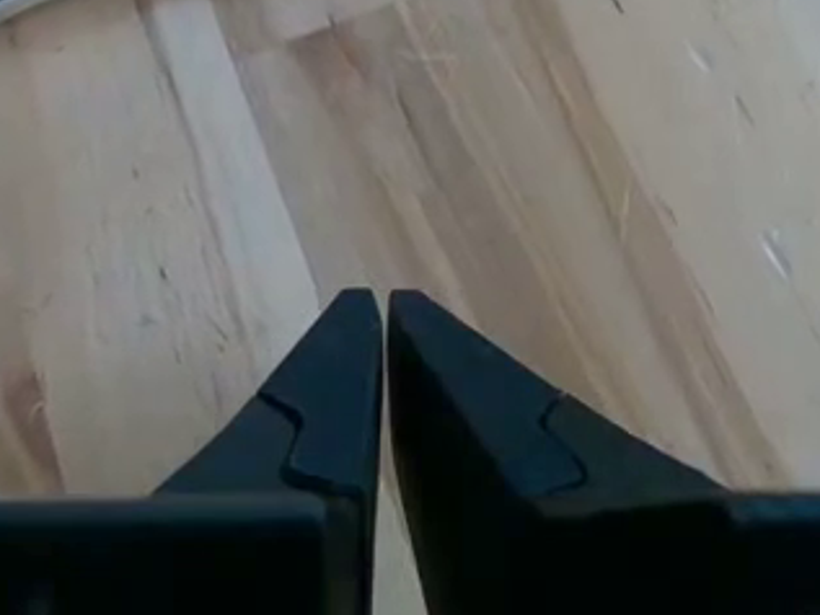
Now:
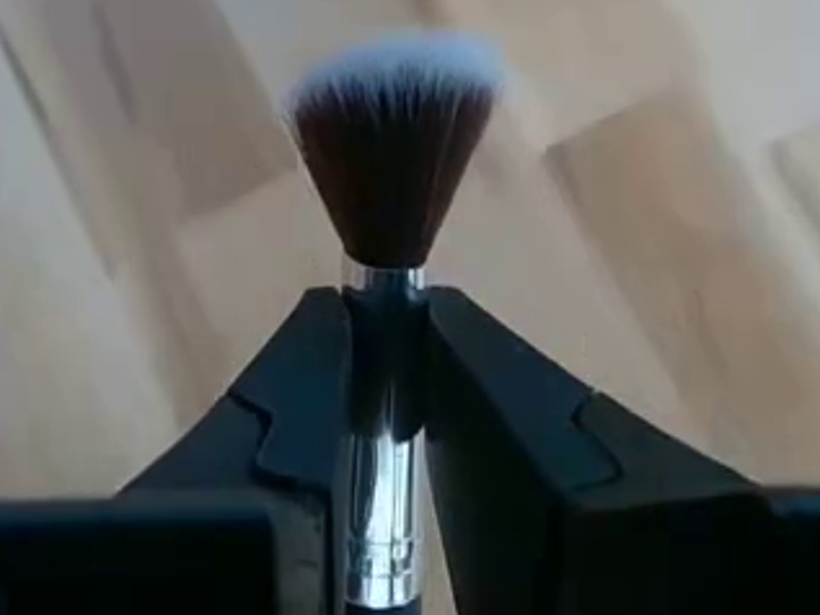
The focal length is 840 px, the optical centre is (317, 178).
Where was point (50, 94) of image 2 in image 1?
out of view
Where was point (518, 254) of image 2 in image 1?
out of view
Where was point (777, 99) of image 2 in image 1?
out of view
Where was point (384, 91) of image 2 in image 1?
moved
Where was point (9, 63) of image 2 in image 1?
out of view
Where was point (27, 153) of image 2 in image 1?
out of view
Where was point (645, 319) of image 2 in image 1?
out of view
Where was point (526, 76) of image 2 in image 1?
out of view
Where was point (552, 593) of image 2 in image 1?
on the gripper
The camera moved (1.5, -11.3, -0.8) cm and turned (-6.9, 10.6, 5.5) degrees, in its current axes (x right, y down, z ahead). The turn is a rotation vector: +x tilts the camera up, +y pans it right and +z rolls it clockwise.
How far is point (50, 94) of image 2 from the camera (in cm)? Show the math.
Match in image 1: out of view, so can't triangulate
Depth ~ 16.1 cm
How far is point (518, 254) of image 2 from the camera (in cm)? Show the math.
Match in image 1: out of view, so can't triangulate
Depth ~ 16.3 cm
